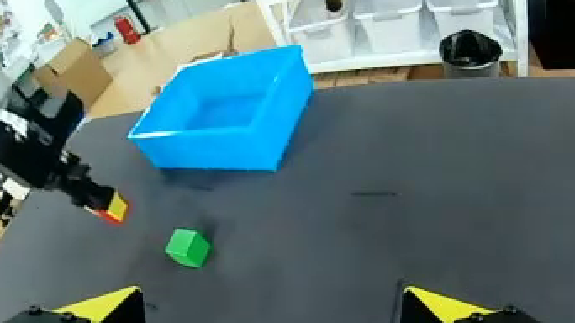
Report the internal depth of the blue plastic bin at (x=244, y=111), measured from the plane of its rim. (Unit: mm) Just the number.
68
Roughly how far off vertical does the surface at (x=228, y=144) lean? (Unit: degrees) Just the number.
2
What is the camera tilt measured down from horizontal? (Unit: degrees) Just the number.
41
